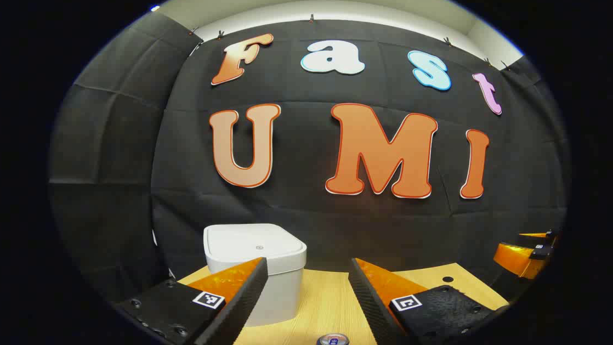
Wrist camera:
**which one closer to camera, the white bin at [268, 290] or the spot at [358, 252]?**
The nearer one is the white bin at [268, 290].

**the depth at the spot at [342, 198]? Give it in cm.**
It's 55.3 cm away.

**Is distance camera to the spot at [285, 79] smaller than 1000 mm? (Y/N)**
Y

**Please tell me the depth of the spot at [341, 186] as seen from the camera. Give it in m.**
Somewhere near 0.543 m.

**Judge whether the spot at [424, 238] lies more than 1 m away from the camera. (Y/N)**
N

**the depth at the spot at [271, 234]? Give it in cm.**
Maybe 41.7 cm.

